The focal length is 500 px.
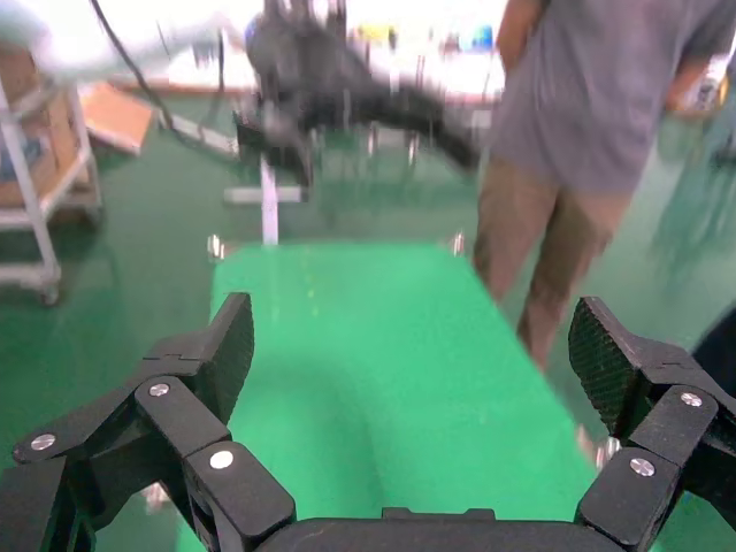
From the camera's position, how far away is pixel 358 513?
2.168 feet

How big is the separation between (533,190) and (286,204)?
229.8 centimetres

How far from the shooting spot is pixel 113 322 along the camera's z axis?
204.4 centimetres

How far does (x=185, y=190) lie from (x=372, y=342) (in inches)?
98.75

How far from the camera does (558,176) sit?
3.724ft

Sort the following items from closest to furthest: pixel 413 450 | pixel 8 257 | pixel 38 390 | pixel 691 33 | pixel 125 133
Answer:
pixel 413 450, pixel 691 33, pixel 38 390, pixel 8 257, pixel 125 133

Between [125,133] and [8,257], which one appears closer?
[8,257]

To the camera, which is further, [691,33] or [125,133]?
[125,133]

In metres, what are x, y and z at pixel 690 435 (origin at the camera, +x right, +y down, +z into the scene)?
(0.058, 0.029, 0.087)

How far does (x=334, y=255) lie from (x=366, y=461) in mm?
587

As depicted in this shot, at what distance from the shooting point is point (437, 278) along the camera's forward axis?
3.639 ft

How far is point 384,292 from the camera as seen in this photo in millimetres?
1077

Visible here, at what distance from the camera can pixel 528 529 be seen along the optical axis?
0.067m

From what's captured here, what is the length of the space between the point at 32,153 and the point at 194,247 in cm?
76.9

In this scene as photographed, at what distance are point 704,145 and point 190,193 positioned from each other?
4.126 m

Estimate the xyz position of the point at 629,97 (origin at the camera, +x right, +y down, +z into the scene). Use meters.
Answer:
(0.532, -0.364, 1.001)

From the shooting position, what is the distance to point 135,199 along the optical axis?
9.894 feet

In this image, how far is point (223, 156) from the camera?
3.545 m

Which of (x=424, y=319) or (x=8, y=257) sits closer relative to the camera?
(x=424, y=319)

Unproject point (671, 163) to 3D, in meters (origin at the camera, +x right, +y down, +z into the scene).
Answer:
(2.397, -0.887, 3.876)

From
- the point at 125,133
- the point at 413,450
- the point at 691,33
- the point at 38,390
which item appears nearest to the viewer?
the point at 413,450

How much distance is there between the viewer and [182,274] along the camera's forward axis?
2325 mm

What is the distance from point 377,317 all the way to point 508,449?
1.233ft
